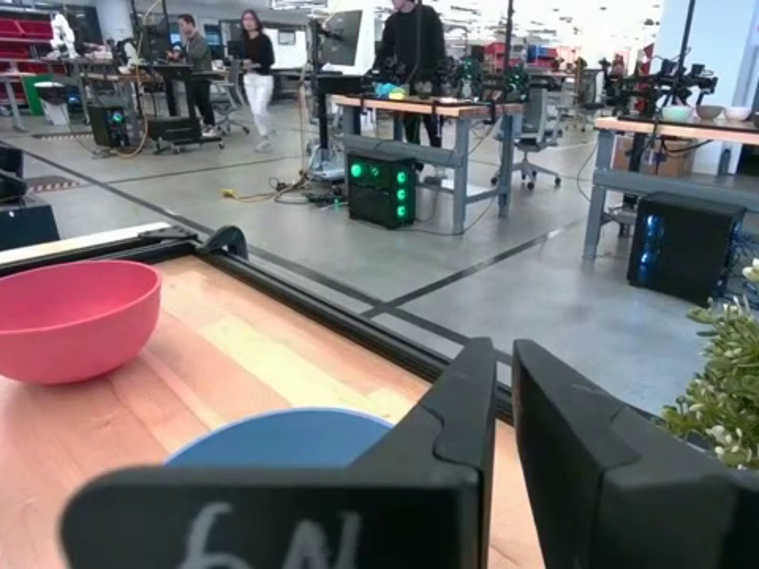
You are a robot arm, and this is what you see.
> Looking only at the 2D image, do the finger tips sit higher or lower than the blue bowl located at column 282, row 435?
Higher
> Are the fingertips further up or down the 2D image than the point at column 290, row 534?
Up
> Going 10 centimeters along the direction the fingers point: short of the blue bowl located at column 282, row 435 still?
Yes
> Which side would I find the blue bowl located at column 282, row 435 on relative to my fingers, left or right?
Left
